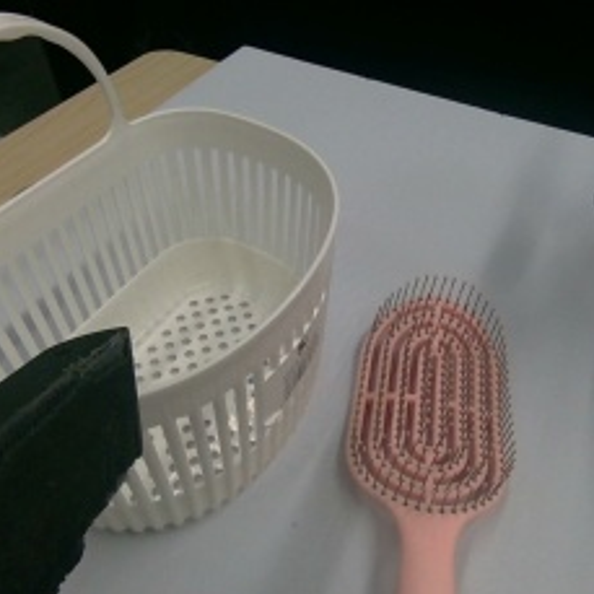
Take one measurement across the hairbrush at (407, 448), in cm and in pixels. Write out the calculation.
True span ~ 7.9 cm
Edge pixels: (343, 448), (512, 448)
Apparent span = 512 - 343 = 169 px
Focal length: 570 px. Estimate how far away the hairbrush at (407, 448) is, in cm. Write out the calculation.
Distance from the camera = focal length * true span / apparent span = 570 * 7.9 / 169 = 26.6 cm
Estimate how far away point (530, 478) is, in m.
0.26
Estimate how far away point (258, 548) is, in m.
0.23
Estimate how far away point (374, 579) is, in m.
0.22
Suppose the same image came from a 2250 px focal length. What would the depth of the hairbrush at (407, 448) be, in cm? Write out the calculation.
Distance from the camera = focal length * true span / apparent span = 2250 * 7.9 / 169 = 105.2 cm
